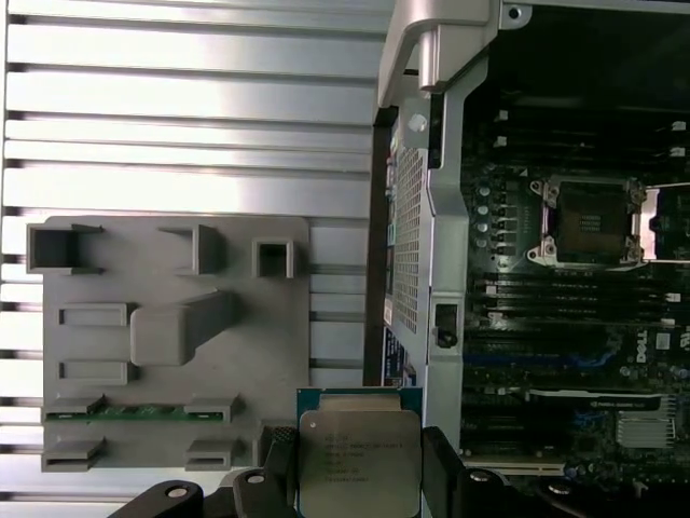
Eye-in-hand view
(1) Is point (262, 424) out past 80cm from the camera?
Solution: nope
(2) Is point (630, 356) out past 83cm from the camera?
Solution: nope
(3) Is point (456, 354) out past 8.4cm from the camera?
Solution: yep
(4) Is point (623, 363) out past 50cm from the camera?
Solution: nope
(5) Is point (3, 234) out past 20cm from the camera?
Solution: yep
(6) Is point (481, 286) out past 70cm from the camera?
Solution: nope
